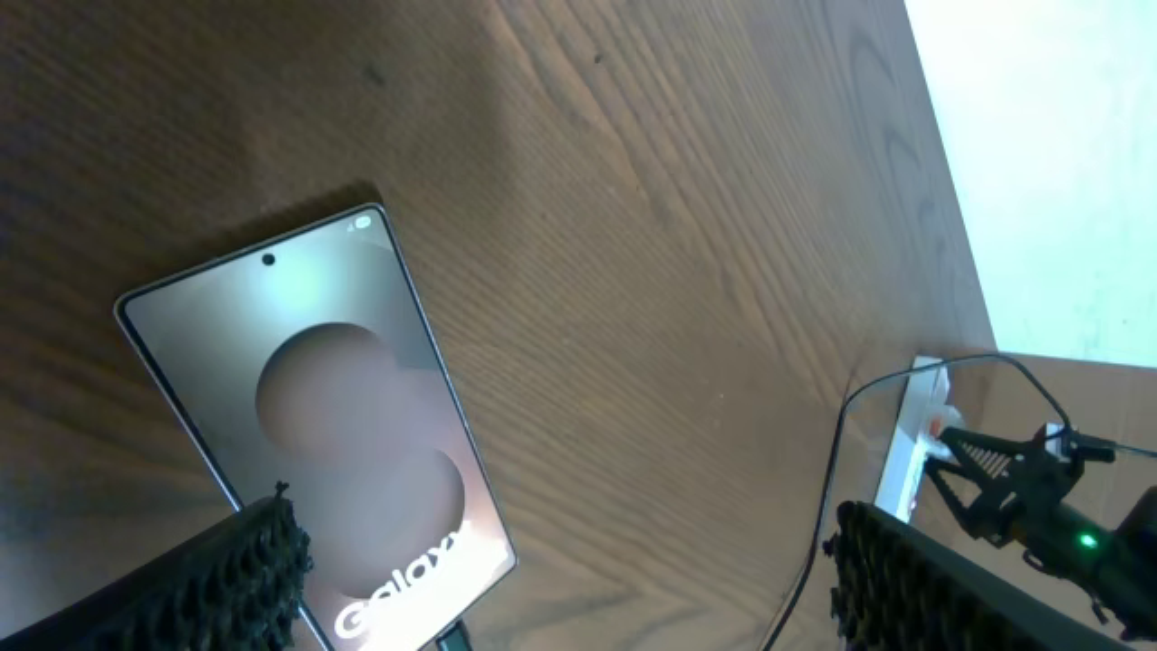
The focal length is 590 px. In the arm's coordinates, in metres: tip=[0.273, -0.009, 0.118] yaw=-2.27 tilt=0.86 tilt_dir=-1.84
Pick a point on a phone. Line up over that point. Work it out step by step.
Phone: at (282, 337)
Spot straight below the gripper: (295, 399)
Offset right in the image ≈ -0.003 m
Offset up in the image ≈ 0.019 m
Image right, in the arm's axes = (cos(yaw), sin(yaw)) = (cos(-2.27), sin(-2.27)) = (-0.644, -0.765)
Image up, in the arm's axes = (-sin(yaw), cos(yaw)) = (0.765, -0.644)
Move = offset right × image right + offset up × image up = -0.003 × (-0.644, -0.765) + 0.019 × (0.765, -0.644) = (0.016, -0.010) m
Goal = tip + move = (0.273, -0.009) + (0.016, -0.010) = (0.289, -0.019) m
Length of the move = √(0.016² + (-0.010)²) = 0.019 m
Lined up already (within 0.02 m)? 0.019 < 0.02, so yes
